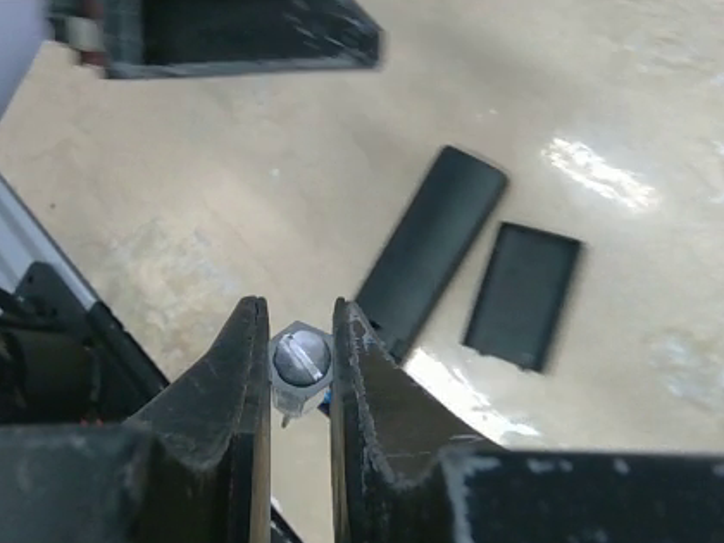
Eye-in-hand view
<question>what is distance of point (493, 350) to the camera
A rough figure will do.</question>
<answer>32 centimeters</answer>
<question>What distance is point (699, 324) from the camera at? A rough figure will do.</question>
<answer>29 centimeters</answer>
<question>Where along the depth axis is point (512, 430), counting from the camera? A rough figure will do.</question>
<answer>31 centimeters</answer>
